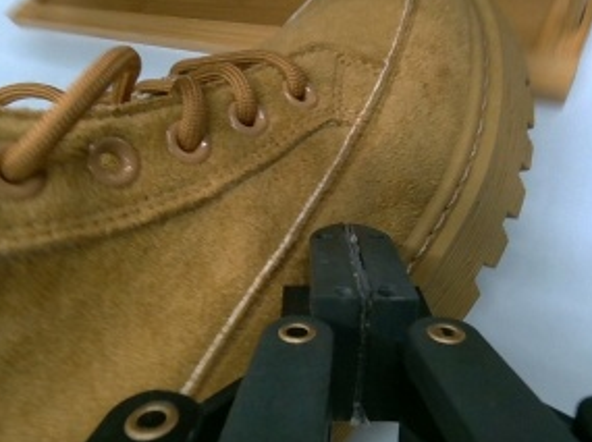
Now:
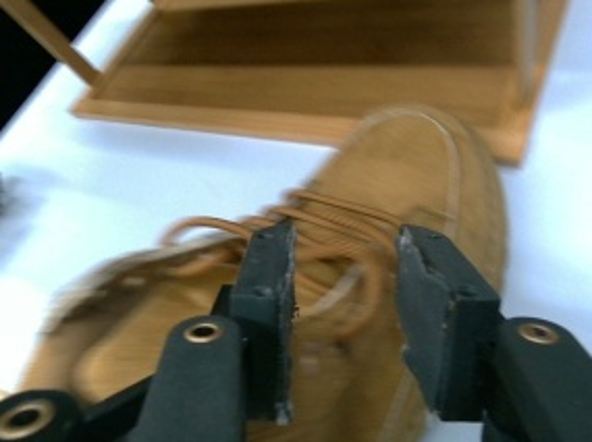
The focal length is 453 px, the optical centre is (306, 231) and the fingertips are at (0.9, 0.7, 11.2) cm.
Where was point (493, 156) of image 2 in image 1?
[528, 86]
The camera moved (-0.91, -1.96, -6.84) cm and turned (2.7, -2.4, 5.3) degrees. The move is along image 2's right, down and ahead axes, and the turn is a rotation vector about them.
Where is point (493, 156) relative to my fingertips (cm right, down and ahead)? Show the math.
Same point in image 1: (528, 86)
Lens distortion: small
With the camera's turn undone = (528, 86) rotated by (-2.7, 2.4, -5.3) degrees = (535, 86)
Disparity in y = 86 - 156 = -70 px
Pixels from centre = 86 - 231 = -145 px
Depth = (focal length × move down - pixels from centre × move ahead) / disparity = (453 × (-1.96) - (-145) × (-6.84)) / (-70) = (-887.88 - 991.8) / (-70) = -1879.68 / (-70) = 26.9 cm
Right of the camera = (x - centre x) × depth / focal length = (493 - 306) × 26.9 / 453 = 11.1 cm
Down from the camera = (y - centre y) × depth / focal length = (156 - 231) × 26.9 / 453 = -4.5 cm
Offset = (right, down, depth) - fingertips = (11.1, -4.5, 26.9) - (0.9, 0.7, 11.2) = (10.2, -5.2, 15.7) cm
If I closed now, would that point be between the fingertips? no
